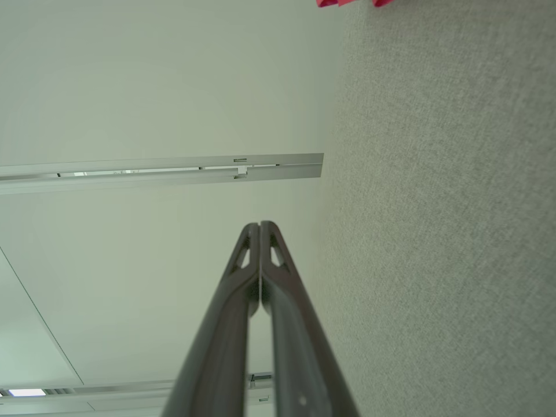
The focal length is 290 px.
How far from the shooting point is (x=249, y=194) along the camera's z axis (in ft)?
2.764

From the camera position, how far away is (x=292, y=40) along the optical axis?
642 mm

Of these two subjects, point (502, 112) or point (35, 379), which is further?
point (35, 379)

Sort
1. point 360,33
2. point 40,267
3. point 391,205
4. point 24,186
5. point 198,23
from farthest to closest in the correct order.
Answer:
point 40,267 → point 24,186 → point 198,23 → point 360,33 → point 391,205

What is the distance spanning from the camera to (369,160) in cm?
27.2

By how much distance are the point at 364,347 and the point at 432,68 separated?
10.23 inches

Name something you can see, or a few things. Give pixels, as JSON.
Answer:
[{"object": "garment", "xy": [343, 2]}]

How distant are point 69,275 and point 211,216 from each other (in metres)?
0.553

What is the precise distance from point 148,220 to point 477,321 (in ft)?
2.771

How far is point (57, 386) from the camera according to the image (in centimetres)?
124.4

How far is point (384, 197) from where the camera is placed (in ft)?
0.812

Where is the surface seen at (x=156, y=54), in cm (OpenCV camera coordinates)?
(-27.5, -35.2, 61.9)

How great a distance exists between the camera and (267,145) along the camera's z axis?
2.520 feet

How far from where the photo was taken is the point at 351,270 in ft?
1.066

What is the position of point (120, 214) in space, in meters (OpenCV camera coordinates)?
(-0.472, 0.019, 0.816)

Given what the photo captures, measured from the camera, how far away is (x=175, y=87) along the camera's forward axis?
0.660 meters

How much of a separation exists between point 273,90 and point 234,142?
16.3 cm

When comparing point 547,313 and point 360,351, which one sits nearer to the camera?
point 547,313
